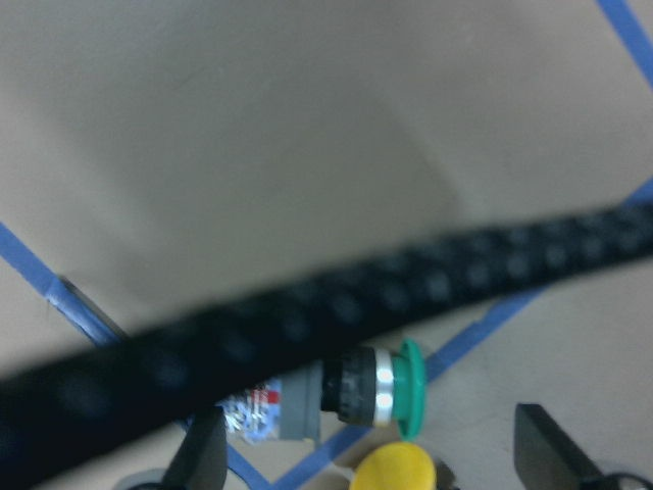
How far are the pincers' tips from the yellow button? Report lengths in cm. about 6.4 cm
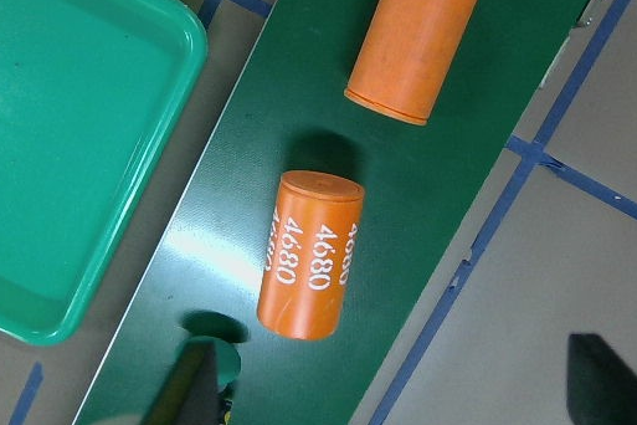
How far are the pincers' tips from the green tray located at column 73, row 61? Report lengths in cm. about 31.0 cm
